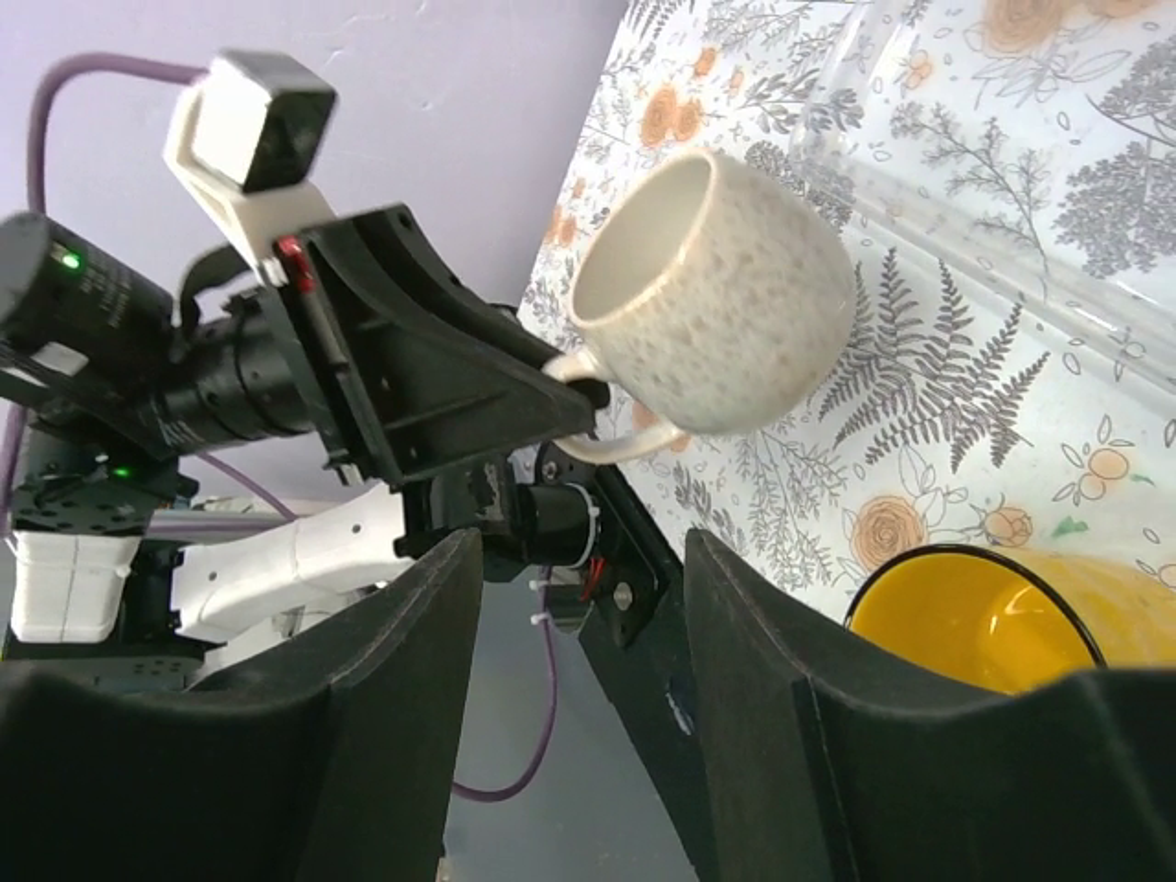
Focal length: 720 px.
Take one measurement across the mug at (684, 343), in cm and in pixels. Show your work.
Real span: about 12.7 cm
Opposite edges: (603, 464), (787, 192)
Span in the image = sqrt((787 - 603)^2 + (464 - 192)^2) = 328 px
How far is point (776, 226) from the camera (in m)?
0.23
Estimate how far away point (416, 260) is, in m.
0.28
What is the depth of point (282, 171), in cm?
26.1
